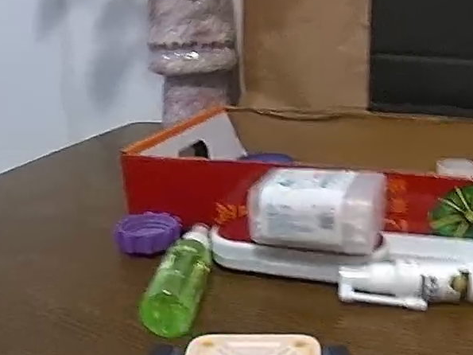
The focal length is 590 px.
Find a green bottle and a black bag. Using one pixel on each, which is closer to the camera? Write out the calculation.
Green bottle: at (180, 285), depth ≈ 35.6 cm
Black bag: at (468, 6), depth ≈ 65.3 cm
Comparison: 35.6 < 65.3
Closer: green bottle
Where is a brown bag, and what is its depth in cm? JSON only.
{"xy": [305, 26], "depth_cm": 79.2}
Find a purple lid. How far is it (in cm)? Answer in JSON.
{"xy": [146, 233], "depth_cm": 45.7}
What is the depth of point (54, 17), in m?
1.03
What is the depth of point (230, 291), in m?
0.40
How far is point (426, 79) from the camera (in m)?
0.70
